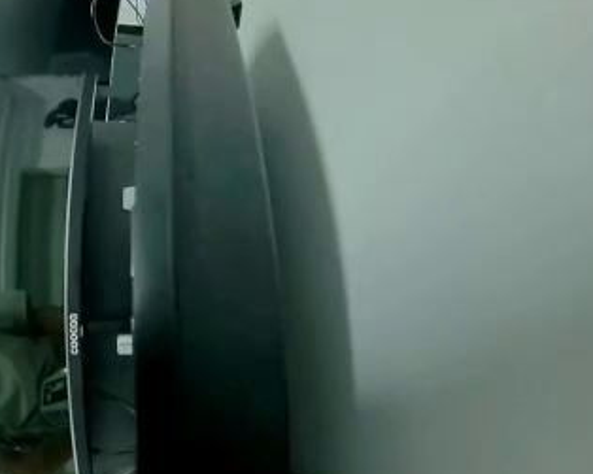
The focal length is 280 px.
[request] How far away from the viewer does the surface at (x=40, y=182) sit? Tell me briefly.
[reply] Looks like 201.0 centimetres.
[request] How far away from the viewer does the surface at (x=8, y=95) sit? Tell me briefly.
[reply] Looks like 194.7 centimetres.
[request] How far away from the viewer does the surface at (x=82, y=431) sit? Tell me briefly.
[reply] Looks like 19.4 centimetres.
